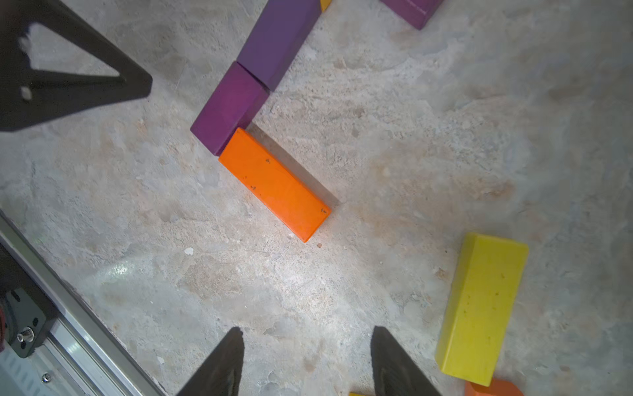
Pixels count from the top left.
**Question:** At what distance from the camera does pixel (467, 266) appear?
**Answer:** The depth is 5.6 in.

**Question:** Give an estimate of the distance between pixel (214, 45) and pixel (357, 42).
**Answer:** Looks like 4.6 in.

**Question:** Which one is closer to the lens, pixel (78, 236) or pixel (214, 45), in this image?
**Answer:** Pixel (214, 45), I think.

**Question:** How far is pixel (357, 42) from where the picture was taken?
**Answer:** It's about 6.2 in away.

